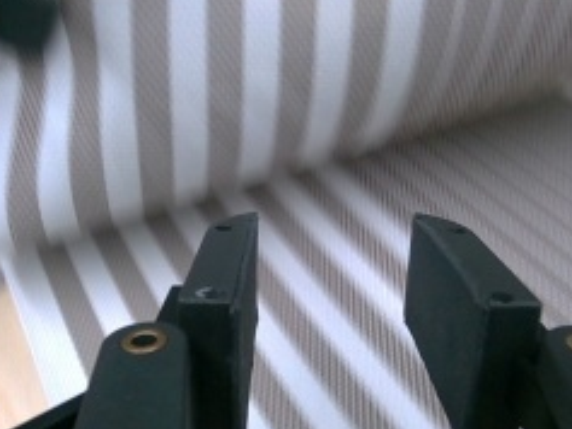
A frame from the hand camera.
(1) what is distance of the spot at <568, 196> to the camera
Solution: Around 0.228 m.
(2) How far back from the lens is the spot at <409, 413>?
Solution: Around 0.171 m.
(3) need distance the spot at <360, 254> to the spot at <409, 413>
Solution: Around 0.065 m.
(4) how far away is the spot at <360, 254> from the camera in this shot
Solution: Around 0.213 m.
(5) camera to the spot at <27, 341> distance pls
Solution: Around 0.194 m.
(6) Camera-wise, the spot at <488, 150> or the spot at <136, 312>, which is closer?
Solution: The spot at <136, 312>.
